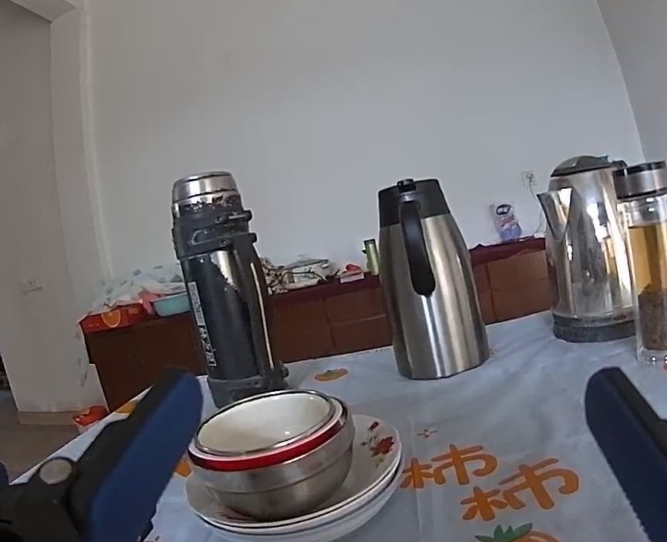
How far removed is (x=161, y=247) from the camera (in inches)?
114.98

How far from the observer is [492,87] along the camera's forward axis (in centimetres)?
245.6

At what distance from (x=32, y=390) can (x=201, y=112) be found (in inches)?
106.72

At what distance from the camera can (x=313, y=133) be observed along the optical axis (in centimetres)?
266.8

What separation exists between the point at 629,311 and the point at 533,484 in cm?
34.5

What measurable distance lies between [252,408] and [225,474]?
0.305 ft

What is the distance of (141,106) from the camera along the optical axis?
9.418ft

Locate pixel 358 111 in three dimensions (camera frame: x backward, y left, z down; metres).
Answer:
(-2.610, -0.137, -0.930)

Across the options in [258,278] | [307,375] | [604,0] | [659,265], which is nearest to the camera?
[659,265]

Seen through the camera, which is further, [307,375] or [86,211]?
[86,211]

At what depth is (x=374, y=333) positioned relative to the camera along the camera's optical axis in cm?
230.9

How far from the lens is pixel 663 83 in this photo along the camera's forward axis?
1878 millimetres

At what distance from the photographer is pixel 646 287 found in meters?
0.415

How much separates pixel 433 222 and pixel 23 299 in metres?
3.757

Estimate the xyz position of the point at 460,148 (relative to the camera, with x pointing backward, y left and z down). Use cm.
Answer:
(-252.5, -72.0, -69.8)

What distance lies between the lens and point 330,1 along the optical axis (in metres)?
2.577

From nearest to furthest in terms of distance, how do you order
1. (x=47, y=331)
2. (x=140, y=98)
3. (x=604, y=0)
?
(x=604, y=0), (x=140, y=98), (x=47, y=331)

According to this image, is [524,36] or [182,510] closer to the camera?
[182,510]

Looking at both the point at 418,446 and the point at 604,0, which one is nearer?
the point at 418,446

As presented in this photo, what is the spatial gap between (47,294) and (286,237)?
2028mm

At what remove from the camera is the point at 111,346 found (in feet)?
8.414

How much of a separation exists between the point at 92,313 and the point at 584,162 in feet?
9.037

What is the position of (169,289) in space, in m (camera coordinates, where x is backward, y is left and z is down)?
(-2.722, 1.006, 0.120)
